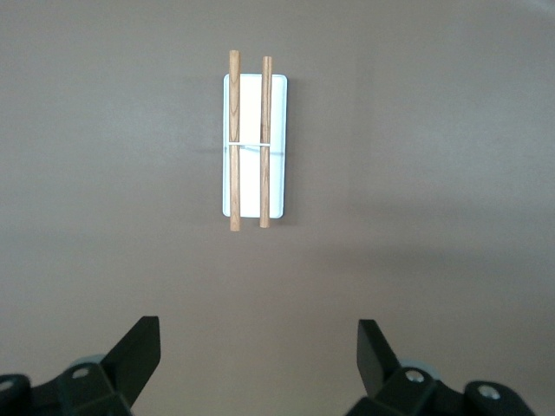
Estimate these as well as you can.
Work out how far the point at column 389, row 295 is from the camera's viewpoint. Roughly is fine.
610 millimetres.

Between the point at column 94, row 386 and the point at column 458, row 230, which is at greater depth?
The point at column 458, row 230.

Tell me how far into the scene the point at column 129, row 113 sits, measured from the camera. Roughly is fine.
578 millimetres.

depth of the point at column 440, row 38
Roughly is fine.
547 millimetres.

